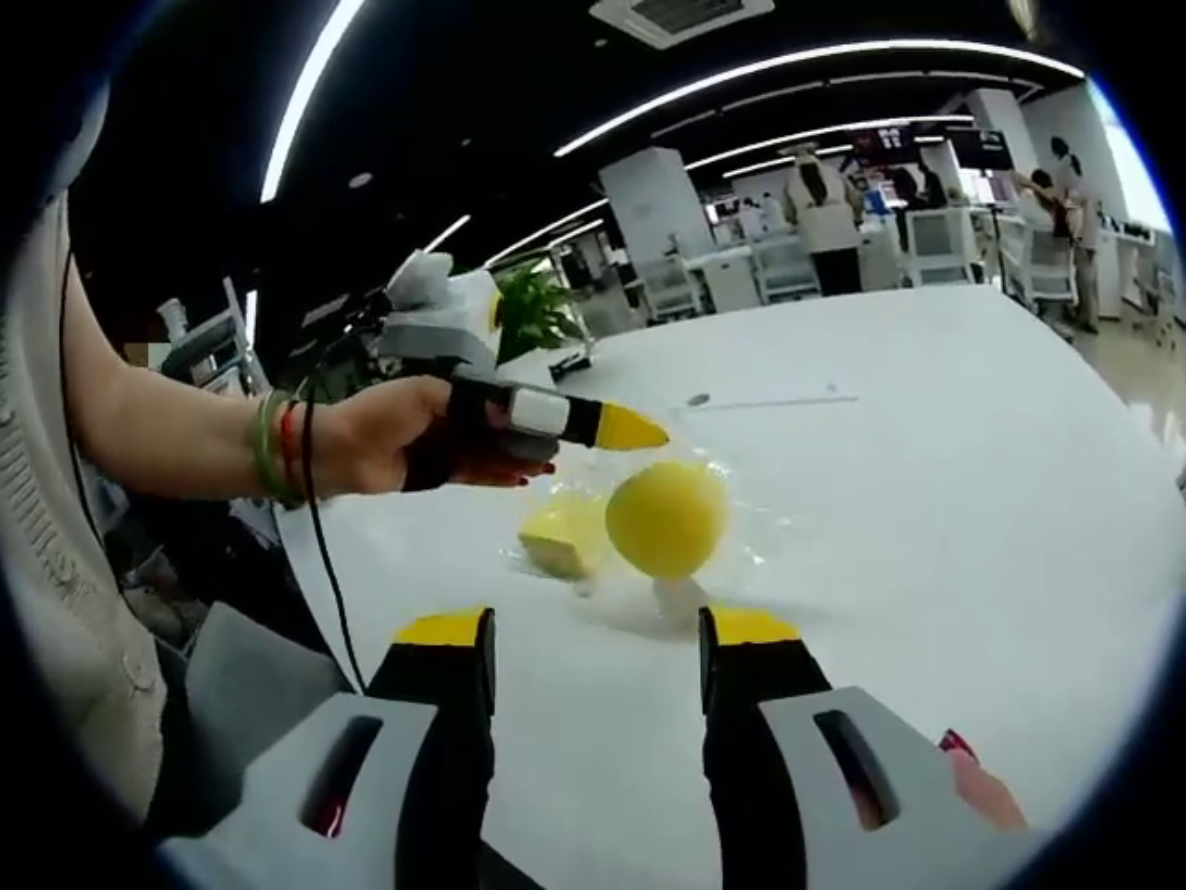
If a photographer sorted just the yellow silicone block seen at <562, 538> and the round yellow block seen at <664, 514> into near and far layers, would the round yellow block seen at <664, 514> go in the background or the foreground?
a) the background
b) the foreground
b
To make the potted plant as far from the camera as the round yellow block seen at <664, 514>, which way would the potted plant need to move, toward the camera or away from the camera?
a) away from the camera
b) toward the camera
b
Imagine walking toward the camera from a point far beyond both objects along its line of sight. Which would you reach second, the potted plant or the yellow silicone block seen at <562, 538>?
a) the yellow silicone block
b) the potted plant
a
